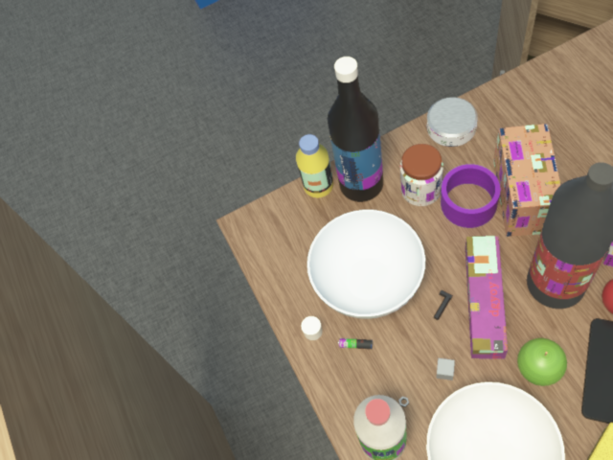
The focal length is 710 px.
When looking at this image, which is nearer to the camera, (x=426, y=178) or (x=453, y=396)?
(x=453, y=396)

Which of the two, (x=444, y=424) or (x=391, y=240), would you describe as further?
(x=391, y=240)

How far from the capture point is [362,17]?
253.2cm

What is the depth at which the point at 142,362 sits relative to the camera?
1325mm

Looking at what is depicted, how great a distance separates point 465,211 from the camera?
3.652ft

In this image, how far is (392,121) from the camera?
2.31m

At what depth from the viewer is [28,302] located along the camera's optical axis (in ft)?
2.79

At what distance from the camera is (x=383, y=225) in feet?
3.70

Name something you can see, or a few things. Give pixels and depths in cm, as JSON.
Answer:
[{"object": "jar", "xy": [421, 174], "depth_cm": 110.1}, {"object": "box", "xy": [486, 298], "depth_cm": 105.1}, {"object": "cylinder", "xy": [311, 328], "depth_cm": 108.1}, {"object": "bowl", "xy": [366, 264], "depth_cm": 114.3}]

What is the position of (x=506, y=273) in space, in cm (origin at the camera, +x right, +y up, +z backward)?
(31.0, -6.8, -110.7)

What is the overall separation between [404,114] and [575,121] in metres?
1.12

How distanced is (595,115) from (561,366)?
474 millimetres

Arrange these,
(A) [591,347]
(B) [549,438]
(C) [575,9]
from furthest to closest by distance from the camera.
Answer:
(C) [575,9] > (A) [591,347] > (B) [549,438]

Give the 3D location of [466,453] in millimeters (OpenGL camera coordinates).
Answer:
(222, -310, -987)

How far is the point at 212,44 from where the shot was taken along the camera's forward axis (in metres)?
2.57

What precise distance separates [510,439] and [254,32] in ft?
6.34

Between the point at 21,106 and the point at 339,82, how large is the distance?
6.317 feet

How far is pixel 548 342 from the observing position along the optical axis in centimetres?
99.1
